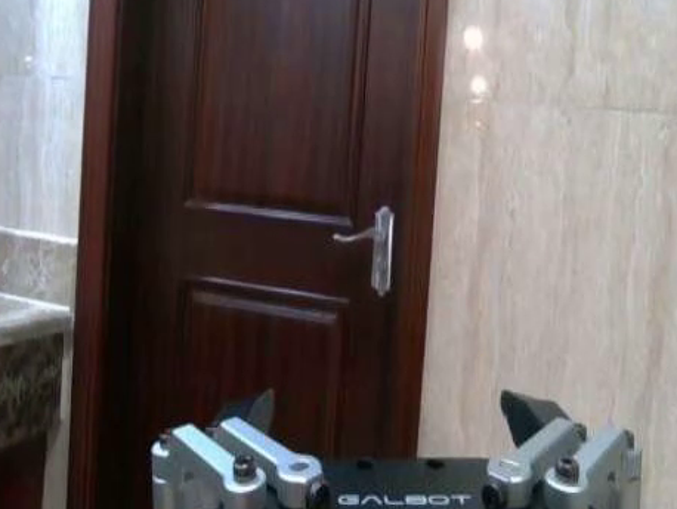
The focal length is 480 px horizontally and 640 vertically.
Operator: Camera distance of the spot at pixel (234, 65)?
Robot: 116.2cm
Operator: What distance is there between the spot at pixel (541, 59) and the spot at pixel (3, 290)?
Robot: 128.1cm
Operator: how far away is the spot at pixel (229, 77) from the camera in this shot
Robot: 116.6cm
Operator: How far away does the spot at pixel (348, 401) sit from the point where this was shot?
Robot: 109.7cm
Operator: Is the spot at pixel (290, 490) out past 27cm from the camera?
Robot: No
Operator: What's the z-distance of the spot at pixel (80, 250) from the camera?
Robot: 113.6cm
